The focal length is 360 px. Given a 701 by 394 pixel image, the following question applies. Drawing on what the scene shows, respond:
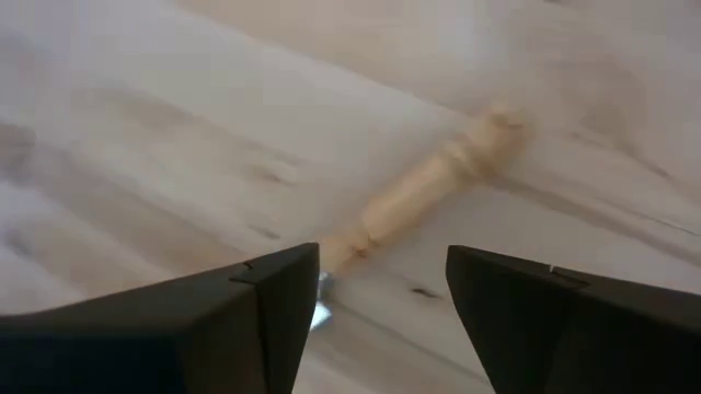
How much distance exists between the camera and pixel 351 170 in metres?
0.15

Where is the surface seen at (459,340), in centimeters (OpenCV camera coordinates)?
(4.6, 6.0, 15.1)

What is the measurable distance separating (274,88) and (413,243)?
0.296 feet

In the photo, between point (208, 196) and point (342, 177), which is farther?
point (208, 196)

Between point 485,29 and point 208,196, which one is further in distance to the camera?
point 208,196

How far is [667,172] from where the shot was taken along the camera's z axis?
11.9 centimetres

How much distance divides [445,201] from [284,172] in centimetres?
7.2

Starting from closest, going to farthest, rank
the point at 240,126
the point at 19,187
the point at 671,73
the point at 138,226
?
1. the point at 671,73
2. the point at 240,126
3. the point at 138,226
4. the point at 19,187

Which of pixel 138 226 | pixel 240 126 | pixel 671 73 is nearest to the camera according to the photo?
pixel 671 73

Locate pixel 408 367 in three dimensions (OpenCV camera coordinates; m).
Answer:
(0.026, 0.076, 0.161)

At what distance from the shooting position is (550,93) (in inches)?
4.91

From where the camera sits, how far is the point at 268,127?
6.33 inches

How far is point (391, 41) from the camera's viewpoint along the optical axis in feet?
0.45

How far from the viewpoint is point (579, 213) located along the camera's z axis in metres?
0.13

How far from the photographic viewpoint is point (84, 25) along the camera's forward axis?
183 millimetres

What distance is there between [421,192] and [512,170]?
0.04m

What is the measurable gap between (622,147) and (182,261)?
20.3 centimetres

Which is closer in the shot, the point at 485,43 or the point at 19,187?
the point at 485,43

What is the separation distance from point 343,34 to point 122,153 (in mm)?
136

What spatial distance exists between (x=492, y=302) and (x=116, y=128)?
0.655 ft

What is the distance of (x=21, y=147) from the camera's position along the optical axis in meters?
0.21

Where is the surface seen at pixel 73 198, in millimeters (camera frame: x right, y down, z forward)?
(-163, -1, 208)

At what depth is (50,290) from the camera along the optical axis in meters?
0.23
